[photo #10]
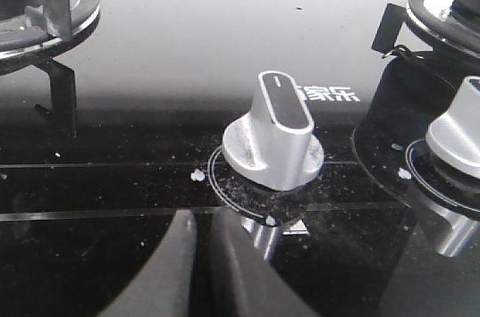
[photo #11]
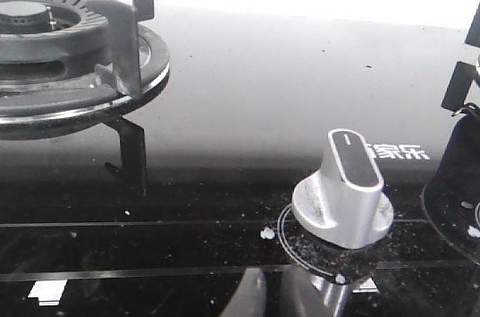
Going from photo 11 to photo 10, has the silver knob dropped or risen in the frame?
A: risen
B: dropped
A: risen
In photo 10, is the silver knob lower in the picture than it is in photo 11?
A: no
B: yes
A: no
